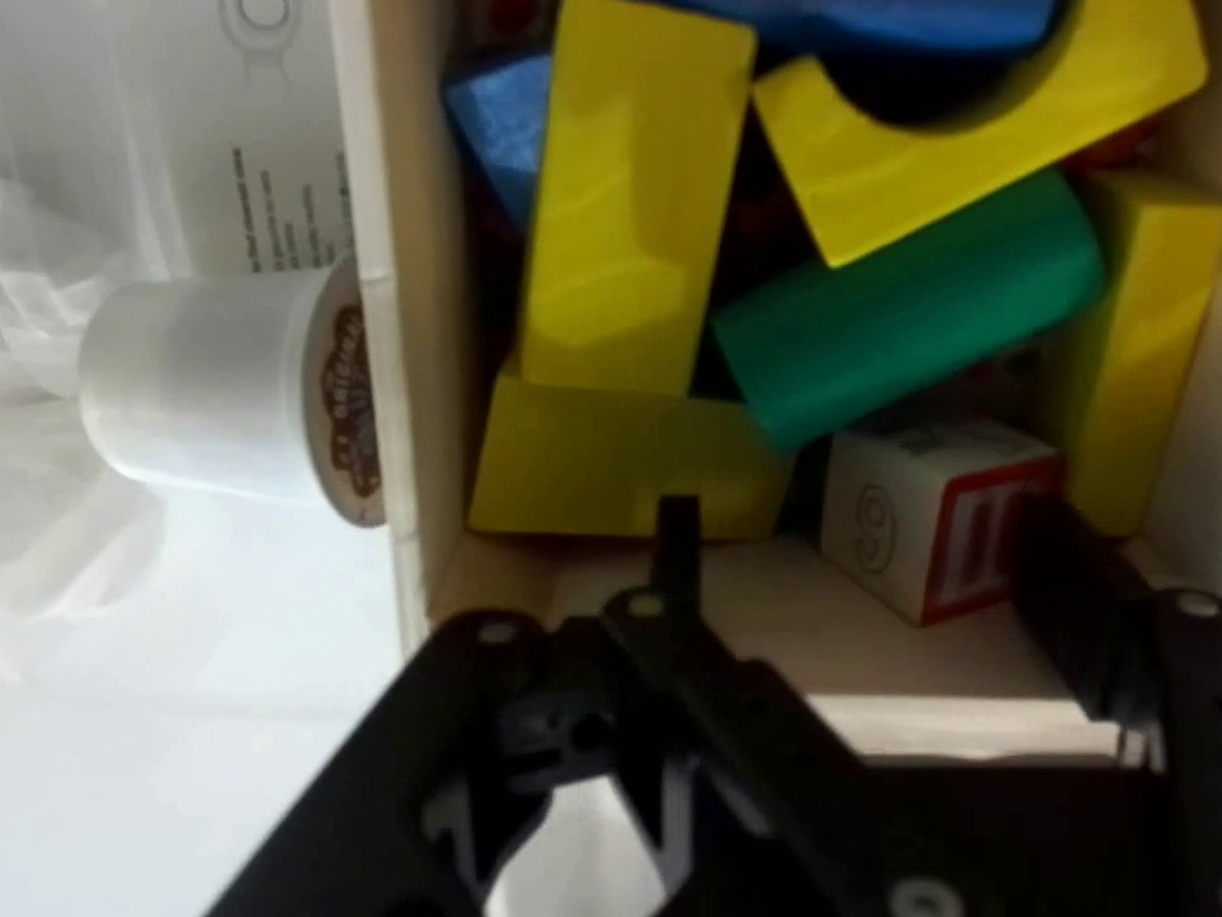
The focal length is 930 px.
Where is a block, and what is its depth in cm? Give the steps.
Location: (654, 65)
Opposite edges: (540, 186), (725, 213)
Apparent size = sqrt((725 - 540)^2 + (213 - 186)^2) = 187 px
Physical size ≈ 2.8 cm
Distance = focal length * physical size / apparent size = 930 * 2.8 / 187 = 13.9 cm
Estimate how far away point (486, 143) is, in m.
0.14
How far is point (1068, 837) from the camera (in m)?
0.09
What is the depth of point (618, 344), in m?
0.15
